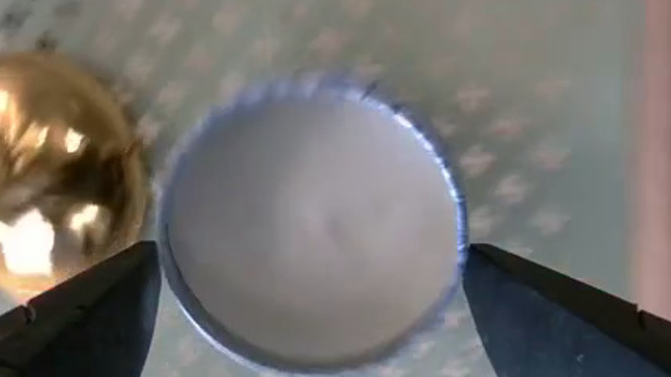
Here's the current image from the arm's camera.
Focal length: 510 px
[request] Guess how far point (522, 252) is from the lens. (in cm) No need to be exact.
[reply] That's 13cm.
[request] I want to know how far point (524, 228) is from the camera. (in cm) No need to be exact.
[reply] 13cm from the camera.
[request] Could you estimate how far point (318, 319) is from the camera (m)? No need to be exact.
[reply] Point (318, 319) sits about 0.10m away.
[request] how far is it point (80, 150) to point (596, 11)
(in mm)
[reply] They're about 120mm apart.
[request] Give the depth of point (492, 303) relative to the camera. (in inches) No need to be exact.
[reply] Estimated at 4in.
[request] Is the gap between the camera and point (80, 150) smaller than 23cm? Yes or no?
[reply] Yes.
